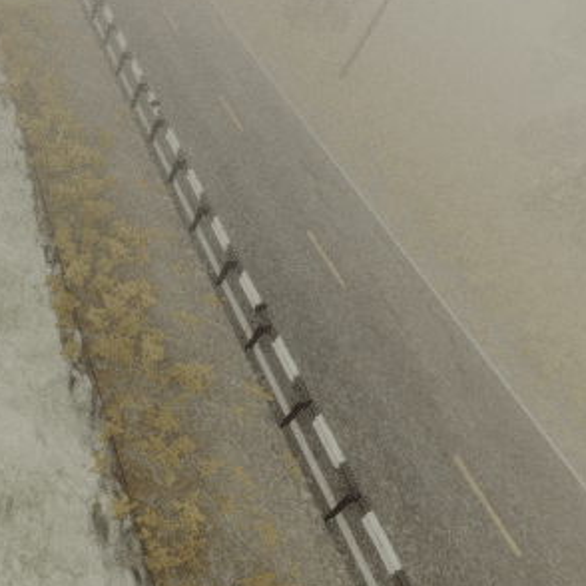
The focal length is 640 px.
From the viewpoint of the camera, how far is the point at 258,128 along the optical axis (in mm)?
22337

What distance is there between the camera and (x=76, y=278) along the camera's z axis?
13.1 metres

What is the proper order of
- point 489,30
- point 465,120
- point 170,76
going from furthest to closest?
point 489,30, point 465,120, point 170,76

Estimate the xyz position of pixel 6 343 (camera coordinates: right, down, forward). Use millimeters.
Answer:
(-5653, 1003, 11782)

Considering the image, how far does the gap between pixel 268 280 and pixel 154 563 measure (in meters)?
7.99

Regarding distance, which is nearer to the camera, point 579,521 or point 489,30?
point 579,521

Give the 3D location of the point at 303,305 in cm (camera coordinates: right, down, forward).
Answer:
(16, 33, 1599)

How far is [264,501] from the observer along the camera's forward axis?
37.7 ft

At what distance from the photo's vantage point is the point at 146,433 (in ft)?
37.0

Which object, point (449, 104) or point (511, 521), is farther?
point (449, 104)

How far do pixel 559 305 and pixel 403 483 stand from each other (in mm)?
12176

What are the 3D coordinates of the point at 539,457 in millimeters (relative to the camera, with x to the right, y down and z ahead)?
(5559, 3860, 16088)

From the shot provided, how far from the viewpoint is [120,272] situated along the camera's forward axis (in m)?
14.1

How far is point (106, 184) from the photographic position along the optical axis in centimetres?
1612

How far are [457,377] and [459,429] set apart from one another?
1873 mm

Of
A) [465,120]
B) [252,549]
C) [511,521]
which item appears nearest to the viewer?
[252,549]

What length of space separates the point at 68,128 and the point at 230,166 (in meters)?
4.97

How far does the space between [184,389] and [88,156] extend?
7.69 m

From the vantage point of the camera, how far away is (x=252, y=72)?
85.9ft

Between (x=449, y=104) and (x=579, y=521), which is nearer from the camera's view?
(x=579, y=521)

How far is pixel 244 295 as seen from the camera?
15272 mm

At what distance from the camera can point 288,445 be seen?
1270 cm
